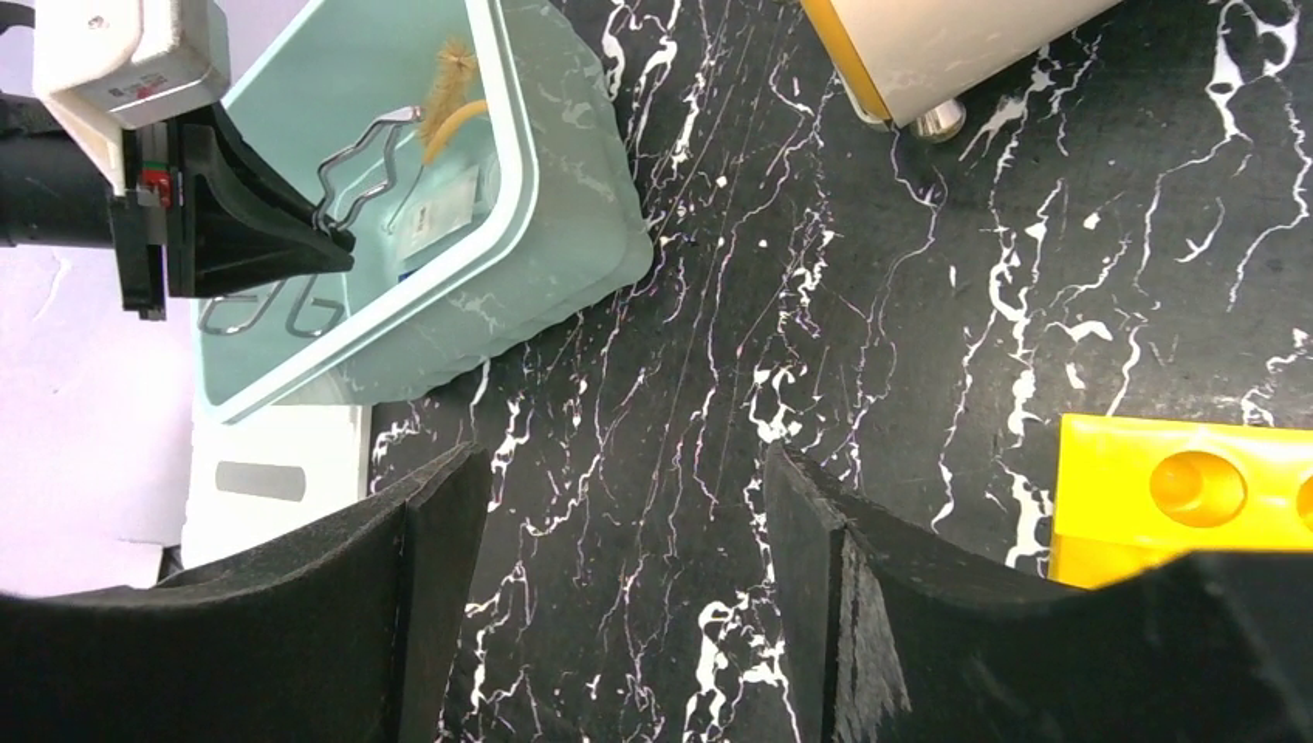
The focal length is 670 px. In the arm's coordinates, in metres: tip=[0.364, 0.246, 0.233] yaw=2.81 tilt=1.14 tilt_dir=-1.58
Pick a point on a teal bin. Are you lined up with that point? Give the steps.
Teal bin: at (367, 333)
Where the gripper would land if lowered vertically: (889, 471)
Gap right in the picture ≈ -0.213 m
Gap up in the picture ≈ 0.071 m
Picture right, in the arm's axes = (cos(yaw), sin(yaw)) = (cos(2.81), sin(2.81)) = (-0.946, 0.326)
Picture up, in the arm's axes = (-sin(yaw), cos(yaw)) = (-0.326, -0.946)
Move = gap right × picture right + gap up × picture up = -0.213 × (-0.946, 0.326) + 0.071 × (-0.326, -0.946) = (0.178, -0.137) m
Goal = tip + move = (0.364, 0.246) + (0.178, -0.137) = (0.542, 0.109) m
Distance to move = √(0.178² + (-0.137)²) = 0.225 m
Lined up (within 0.02 m)? 0.225 ≥ 0.02, so no
